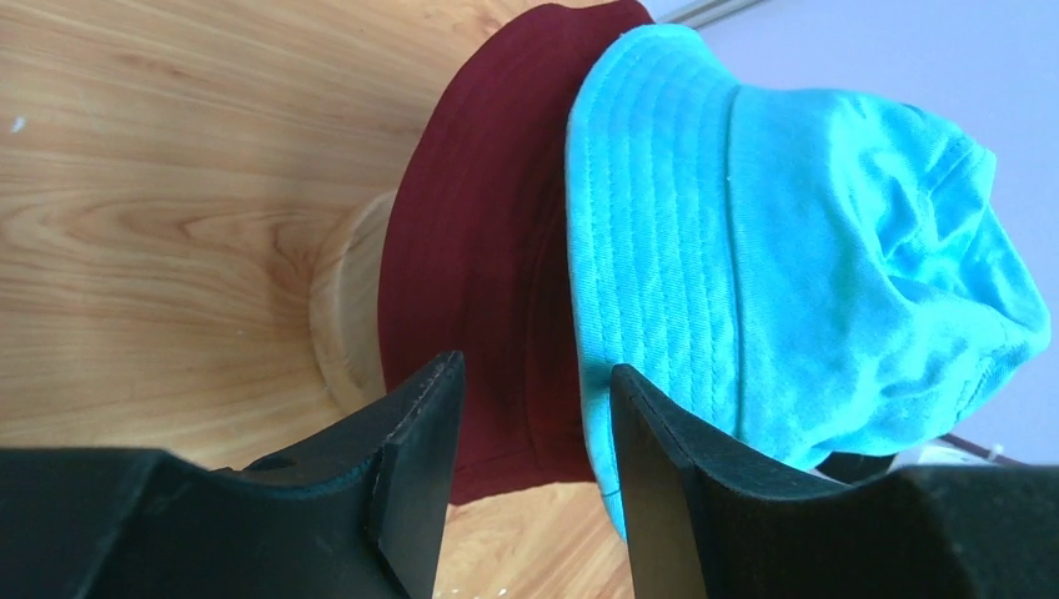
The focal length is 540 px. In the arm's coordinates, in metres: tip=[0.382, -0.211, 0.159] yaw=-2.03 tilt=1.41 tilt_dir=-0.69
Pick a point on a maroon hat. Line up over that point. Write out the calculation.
Maroon hat: pixel (472, 277)
Where the gripper would land: (244, 423)
Error right in the picture ≈ 0.004 m
Error up in the picture ≈ 0.039 m
Picture right, in the arm's axes = (cos(yaw), sin(yaw)) = (cos(-2.03), sin(-2.03)) = (-0.443, -0.896)
Picture up, in the arm's axes = (-sin(yaw), cos(yaw)) = (0.896, -0.443)
Move = error right * picture right + error up * picture up = 0.004 * (-0.443, -0.896) + 0.039 * (0.896, -0.443) = (0.033, -0.021) m
Target = tip + move = (0.382, -0.211) + (0.033, -0.021) = (0.415, -0.232) m
Distance to move = sqrt(0.033^2 + (-0.021)^2) = 0.039 m
Lined up before moving (within 0.02 m)? 0.039 >= 0.02, so no
